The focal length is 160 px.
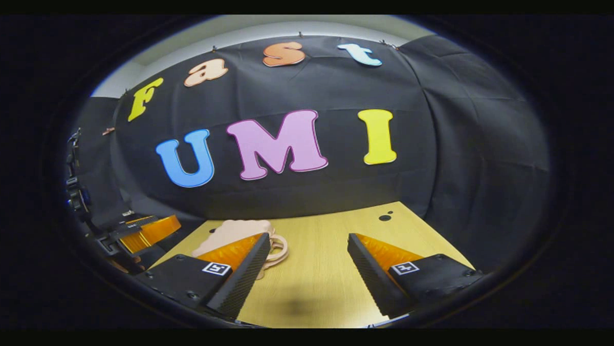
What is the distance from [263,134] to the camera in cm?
58.0

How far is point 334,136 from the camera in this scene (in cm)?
60.0

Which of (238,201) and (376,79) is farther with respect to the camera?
(238,201)

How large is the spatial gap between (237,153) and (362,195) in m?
0.609

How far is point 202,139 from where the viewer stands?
563 mm

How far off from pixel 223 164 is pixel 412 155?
90.6 centimetres

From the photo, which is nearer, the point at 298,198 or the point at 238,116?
the point at 238,116

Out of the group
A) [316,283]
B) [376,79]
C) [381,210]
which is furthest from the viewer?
[381,210]

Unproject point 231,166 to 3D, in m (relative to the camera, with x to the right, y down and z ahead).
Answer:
(-0.332, -0.036, 0.621)

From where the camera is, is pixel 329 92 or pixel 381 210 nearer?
pixel 329 92

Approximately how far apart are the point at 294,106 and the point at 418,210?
3.211 ft

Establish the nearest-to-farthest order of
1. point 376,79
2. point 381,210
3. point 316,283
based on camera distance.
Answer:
point 316,283 → point 376,79 → point 381,210

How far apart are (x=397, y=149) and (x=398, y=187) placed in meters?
0.231

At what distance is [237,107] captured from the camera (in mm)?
531

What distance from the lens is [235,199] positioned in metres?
0.682

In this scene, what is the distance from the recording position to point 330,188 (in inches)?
26.97

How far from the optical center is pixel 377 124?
0.586 metres

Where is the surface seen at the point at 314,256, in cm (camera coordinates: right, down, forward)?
(2.8, 33.0, 46.9)

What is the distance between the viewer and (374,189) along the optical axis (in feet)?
2.296

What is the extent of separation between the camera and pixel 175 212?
66.0 cm

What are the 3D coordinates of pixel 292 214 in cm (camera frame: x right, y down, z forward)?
(-7.0, 22.6, 72.5)

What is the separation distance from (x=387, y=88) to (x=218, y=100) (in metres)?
0.755

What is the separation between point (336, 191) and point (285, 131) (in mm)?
368
